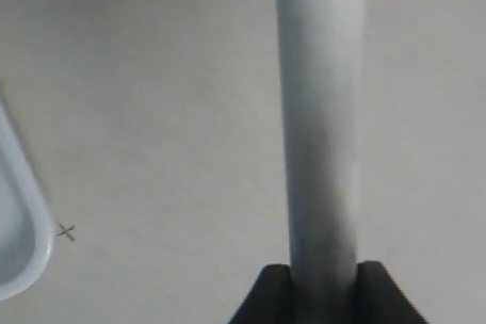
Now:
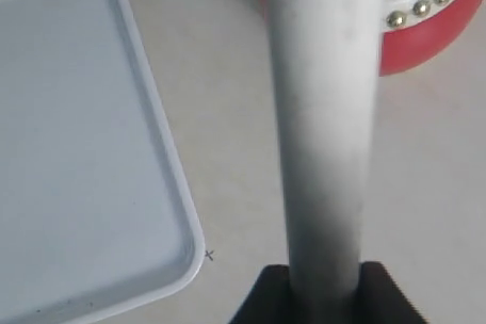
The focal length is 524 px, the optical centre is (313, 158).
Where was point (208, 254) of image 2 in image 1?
[65, 231]
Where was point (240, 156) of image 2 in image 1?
[101, 76]
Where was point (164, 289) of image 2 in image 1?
out of view
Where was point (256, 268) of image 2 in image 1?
[139, 253]
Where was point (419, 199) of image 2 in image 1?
[393, 150]
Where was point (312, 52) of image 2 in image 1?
moved
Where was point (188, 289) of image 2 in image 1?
[36, 284]
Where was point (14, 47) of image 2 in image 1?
out of view
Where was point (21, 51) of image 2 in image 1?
out of view
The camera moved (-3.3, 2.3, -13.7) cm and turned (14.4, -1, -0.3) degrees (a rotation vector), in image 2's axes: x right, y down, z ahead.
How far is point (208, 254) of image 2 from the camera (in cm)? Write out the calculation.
Same point in image 1: (65, 231)
Lens distortion: small
With the camera's turn undone = (65, 231) rotated by (-14.4, 1, 0.3) degrees = (59, 371)
Disparity in x = 59 - 208 = -149 px
Pixels from centre = 59 - 313 = -254 px
Depth = (focal length · move right - pixels from centre · move ahead) / disparity = (524 · (-3.3) - (-254) · (-13.7)) / (-149) = (-1729.2 - 3479.8) / (-149) = -5209 / (-149) = 35.0 cm
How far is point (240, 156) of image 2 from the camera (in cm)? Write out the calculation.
Same point in image 1: (101, 76)
Lens distortion: small
With the camera's turn undone = (101, 76) rotated by (-14.4, 1, 0.3) degrees = (113, 208)
Disparity in x = 113 - 240 = -127 px
Pixels from centre = 113 - 313 = -200 px
Depth = (focal length · move right - pixels from centre · move ahead) / disparity = (524 · (-3.3) - (-200) · (-13.7)) / (-127) = (-1729.2 - 2740) / (-127) = -4469.2 / (-127) = 35.2 cm
